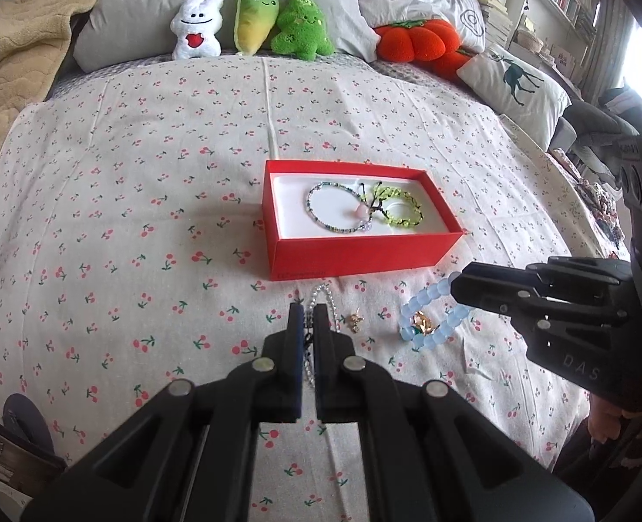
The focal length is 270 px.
The red box at (353, 254) is how far from the camera? Measure in centimetres. No need to be exact. Tell me briefly.
Answer:
The red box at (353, 254) is at a depth of 21 cm.
The orange pumpkin cushion at (418, 40) is how far from the camera? Measure in centimetres. No need to be exact. Tell me briefly.
Answer:
The orange pumpkin cushion at (418, 40) is at a depth of 59 cm.
The spot at pixel (319, 119) is how far from the camera? Measure in centimetres. No need to be exact. Tell me briefly.
Answer:
The spot at pixel (319, 119) is at a depth of 37 cm.
The spot at pixel (400, 208) is how far from the camera? Measure in centimetres. No need to be exact. Tell me briefly.
Answer:
The spot at pixel (400, 208) is at a depth of 26 cm.
The spot at pixel (491, 245) is how far from the camera? Measure in centimetres. No need to be exact. Tell me briefly.
Answer:
The spot at pixel (491, 245) is at a depth of 31 cm.
The spot at pixel (219, 196) is how far from the camera? Measure in centimetres. No need to be exact. Tell me briefly.
Answer:
The spot at pixel (219, 196) is at a depth of 25 cm.
